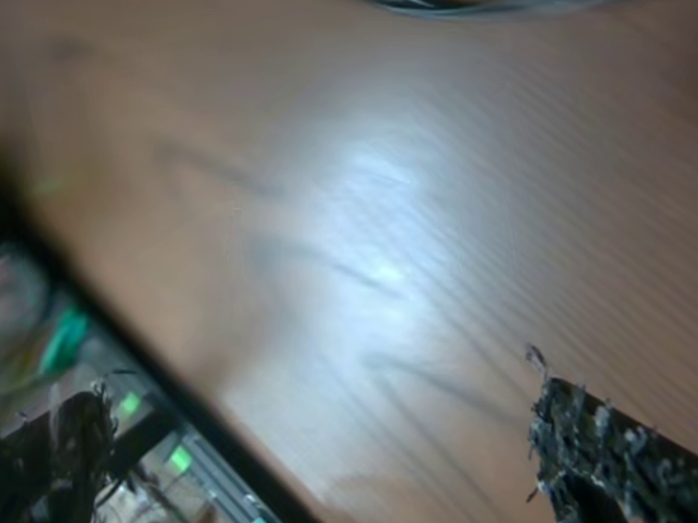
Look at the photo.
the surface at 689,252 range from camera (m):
0.197
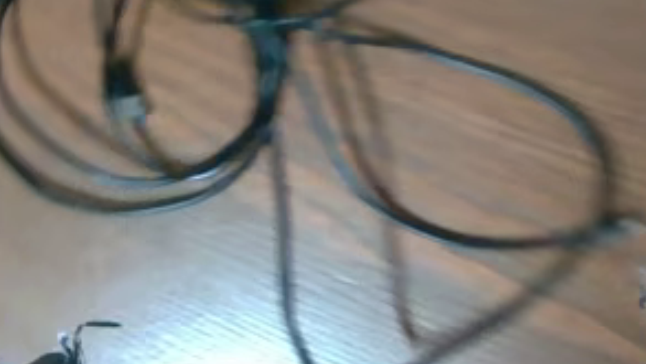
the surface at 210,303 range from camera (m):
0.384
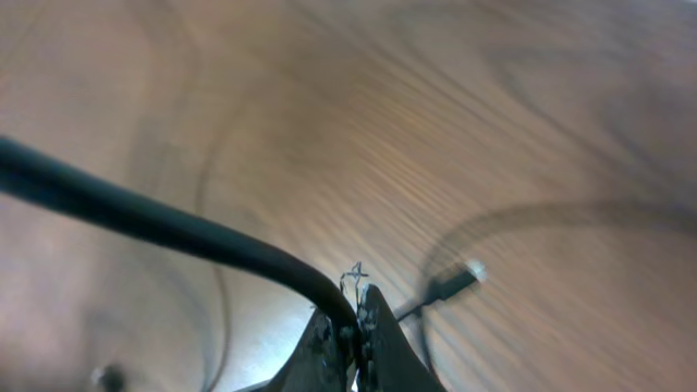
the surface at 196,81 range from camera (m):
0.437
